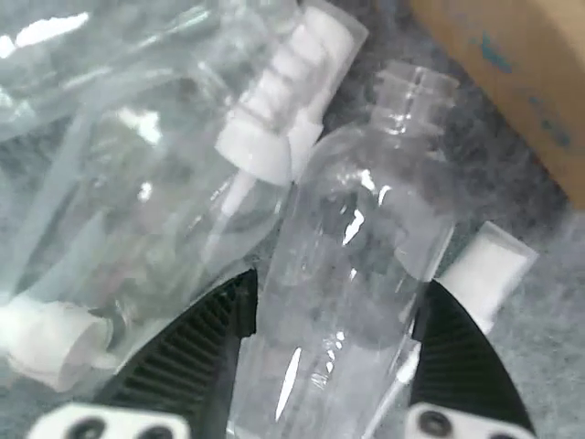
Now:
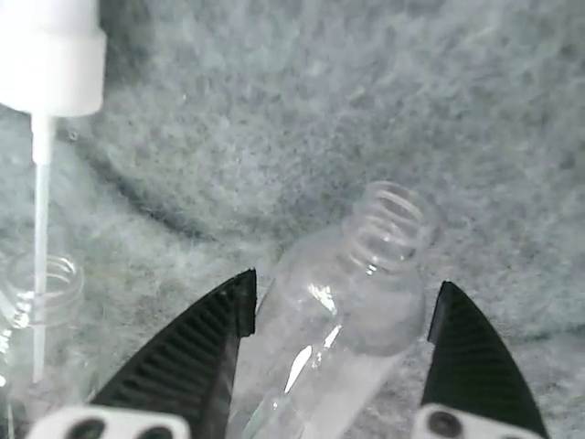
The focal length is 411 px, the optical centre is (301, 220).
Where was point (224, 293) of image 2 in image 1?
on the gripper
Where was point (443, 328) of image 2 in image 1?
on the gripper
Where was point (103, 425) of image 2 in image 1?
on the gripper
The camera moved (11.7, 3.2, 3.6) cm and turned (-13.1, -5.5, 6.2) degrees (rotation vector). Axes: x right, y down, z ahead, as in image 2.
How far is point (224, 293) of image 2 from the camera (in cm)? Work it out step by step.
Match in image 1: it moves with the camera, so can't triangulate
Depth by eye ≈ 11.7 cm
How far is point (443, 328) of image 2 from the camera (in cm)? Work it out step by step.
Match in image 1: it moves with the camera, so can't triangulate
Depth by eye ≈ 10.1 cm
